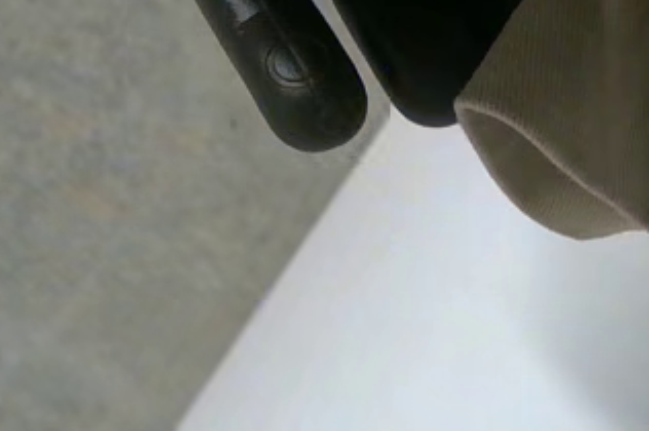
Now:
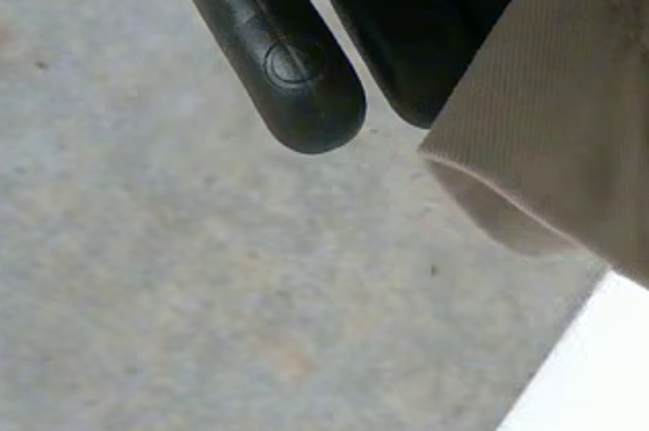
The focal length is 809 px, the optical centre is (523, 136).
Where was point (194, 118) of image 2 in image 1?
out of view
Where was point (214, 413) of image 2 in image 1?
[35, 253]
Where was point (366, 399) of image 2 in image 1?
[178, 233]
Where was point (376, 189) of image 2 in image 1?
[178, 52]
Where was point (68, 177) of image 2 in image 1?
out of view
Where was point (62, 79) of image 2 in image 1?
out of view
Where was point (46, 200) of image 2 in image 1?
out of view
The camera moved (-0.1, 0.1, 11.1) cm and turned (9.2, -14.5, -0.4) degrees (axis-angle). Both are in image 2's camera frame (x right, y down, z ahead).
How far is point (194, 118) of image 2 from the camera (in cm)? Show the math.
Match in image 1: out of view, so can't triangulate
Depth by eye ~ 51.5 cm
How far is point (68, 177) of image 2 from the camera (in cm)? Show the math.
Match in image 1: out of view, so can't triangulate
Depth by eye ~ 50.1 cm
